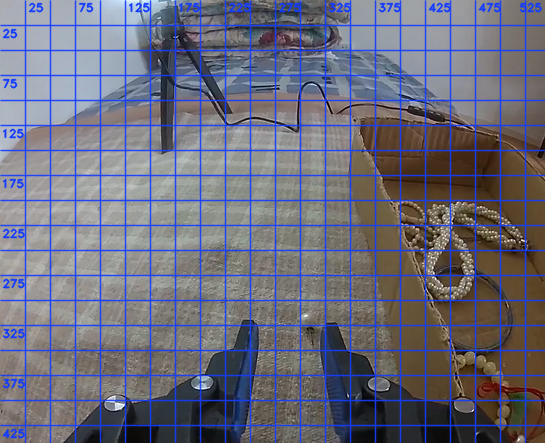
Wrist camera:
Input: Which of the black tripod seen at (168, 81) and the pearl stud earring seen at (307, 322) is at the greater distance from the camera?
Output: black tripod
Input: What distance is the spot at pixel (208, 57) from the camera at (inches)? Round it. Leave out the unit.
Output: 39
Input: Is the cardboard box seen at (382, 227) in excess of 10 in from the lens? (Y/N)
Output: N
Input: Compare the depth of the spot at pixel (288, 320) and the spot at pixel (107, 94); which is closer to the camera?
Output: spot at pixel (288, 320)
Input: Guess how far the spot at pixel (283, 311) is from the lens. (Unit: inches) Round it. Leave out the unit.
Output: 6
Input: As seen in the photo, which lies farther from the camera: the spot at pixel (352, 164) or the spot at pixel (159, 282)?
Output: spot at pixel (352, 164)
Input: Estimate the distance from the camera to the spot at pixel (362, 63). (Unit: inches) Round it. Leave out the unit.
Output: 38
